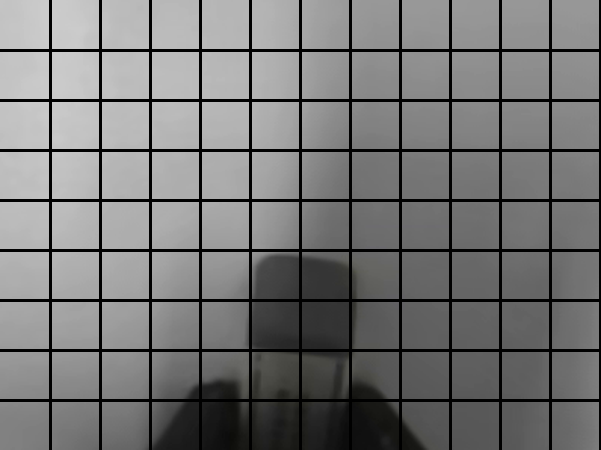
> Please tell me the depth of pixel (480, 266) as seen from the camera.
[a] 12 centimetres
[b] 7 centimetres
[a] 12 centimetres
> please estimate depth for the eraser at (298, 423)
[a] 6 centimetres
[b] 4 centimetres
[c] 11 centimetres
[c] 11 centimetres
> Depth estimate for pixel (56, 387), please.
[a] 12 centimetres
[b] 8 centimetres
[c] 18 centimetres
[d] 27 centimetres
[a] 12 centimetres
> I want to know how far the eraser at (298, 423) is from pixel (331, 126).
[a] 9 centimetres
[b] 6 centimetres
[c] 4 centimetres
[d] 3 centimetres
[c] 4 centimetres
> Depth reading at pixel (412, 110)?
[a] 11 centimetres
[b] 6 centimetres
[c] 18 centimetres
[a] 11 centimetres
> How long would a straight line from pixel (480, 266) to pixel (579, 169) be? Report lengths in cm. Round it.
2 centimetres.
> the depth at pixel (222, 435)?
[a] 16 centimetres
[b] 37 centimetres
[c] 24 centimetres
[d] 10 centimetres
[d] 10 centimetres
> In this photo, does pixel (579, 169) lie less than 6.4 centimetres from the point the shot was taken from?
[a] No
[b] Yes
[a] No
